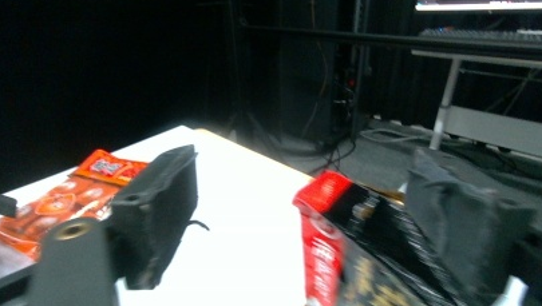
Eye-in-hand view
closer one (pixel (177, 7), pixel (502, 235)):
pixel (502, 235)
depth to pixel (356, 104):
168cm
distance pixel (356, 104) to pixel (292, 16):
62cm
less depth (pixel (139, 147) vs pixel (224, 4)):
pixel (139, 147)
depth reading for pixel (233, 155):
65cm
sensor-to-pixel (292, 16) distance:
140cm
